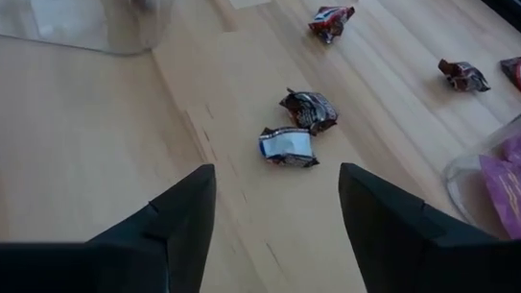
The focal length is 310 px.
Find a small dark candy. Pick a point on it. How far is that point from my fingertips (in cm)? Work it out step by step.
Where the fingertips would meet: pixel (271, 175), depth ≈ 10.9 cm
Small dark candy: pixel (464, 77), depth ≈ 26.6 cm
Forward = object depth - fingertip depth = 26.6 - 10.9 = 15.7 cm
Right of the fingertips ≈ 18.2 cm
Down from the fingertips ≈ -5.8 cm
Distance = sqrt(forward^2 + right^2 + down^2) = sqrt(15.7^2 + 18.2^2 + (-5.8)^2) = 24.7 cm
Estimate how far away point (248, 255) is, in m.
0.19
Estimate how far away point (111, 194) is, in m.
0.20
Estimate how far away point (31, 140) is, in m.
0.21
